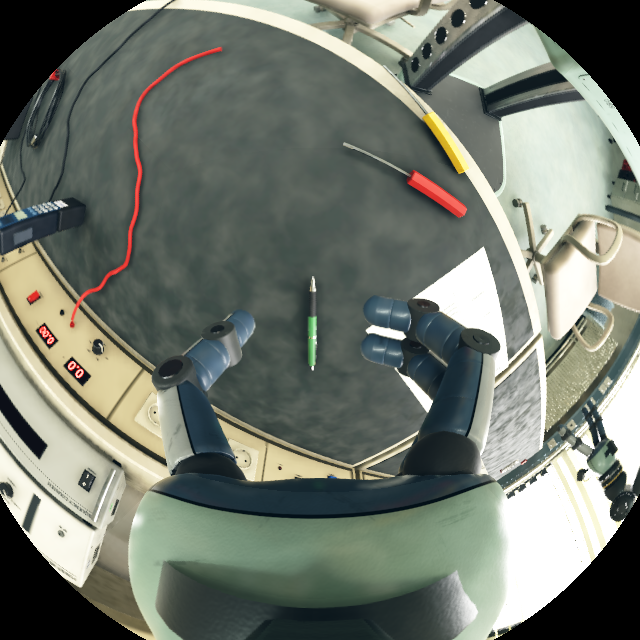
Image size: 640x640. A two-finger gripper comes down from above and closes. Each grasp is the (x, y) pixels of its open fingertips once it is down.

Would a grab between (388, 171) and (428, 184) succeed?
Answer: No

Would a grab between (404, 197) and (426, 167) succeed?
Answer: Yes

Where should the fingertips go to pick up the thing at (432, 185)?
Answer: [[401, 191], [414, 163]]

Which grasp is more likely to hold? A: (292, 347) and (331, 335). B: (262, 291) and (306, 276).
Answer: A

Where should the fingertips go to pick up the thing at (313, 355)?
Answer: [[300, 329], [322, 330]]

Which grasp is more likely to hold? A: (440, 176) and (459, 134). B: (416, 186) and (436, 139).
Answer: A

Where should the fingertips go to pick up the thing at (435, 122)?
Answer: [[415, 136], [448, 121]]

